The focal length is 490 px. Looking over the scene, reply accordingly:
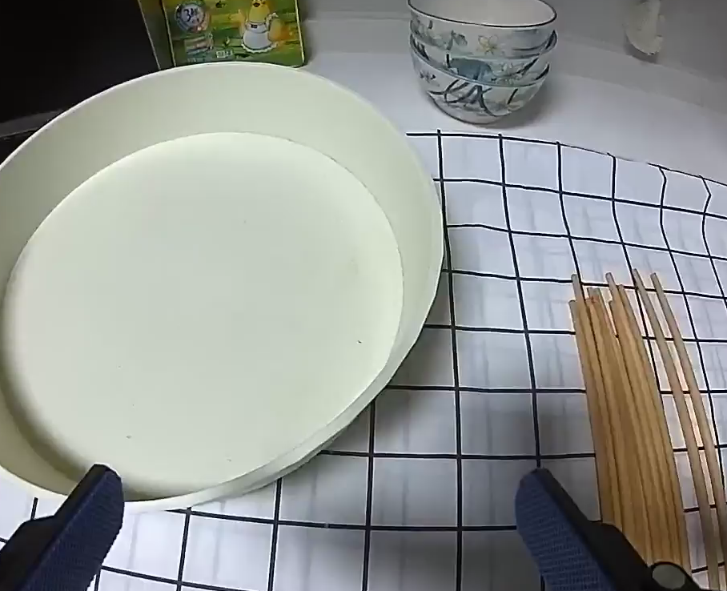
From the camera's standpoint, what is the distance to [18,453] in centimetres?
19.1

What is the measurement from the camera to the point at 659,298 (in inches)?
12.12

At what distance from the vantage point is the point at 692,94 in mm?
450

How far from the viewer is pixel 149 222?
29.8 cm

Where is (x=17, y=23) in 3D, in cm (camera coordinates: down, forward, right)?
(-25.6, 31.0, -30.1)

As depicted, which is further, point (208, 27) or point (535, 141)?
point (208, 27)

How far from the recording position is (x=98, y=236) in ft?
0.96

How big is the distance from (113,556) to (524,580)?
218mm

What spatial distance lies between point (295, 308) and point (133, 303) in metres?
0.10

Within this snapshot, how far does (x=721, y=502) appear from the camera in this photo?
23.0cm

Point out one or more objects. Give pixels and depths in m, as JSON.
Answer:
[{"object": "round tub", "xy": [186, 308], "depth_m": 0.265}]

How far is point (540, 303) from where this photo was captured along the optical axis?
30.3 centimetres

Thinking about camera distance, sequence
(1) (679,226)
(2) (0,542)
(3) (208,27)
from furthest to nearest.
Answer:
(3) (208,27) → (1) (679,226) → (2) (0,542)

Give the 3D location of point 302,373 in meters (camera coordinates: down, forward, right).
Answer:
(0.040, 0.247, -0.031)

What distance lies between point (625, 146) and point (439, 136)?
0.649ft

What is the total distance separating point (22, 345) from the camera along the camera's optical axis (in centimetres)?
24.8

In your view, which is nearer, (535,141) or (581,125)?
(535,141)

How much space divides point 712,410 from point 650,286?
0.10 meters
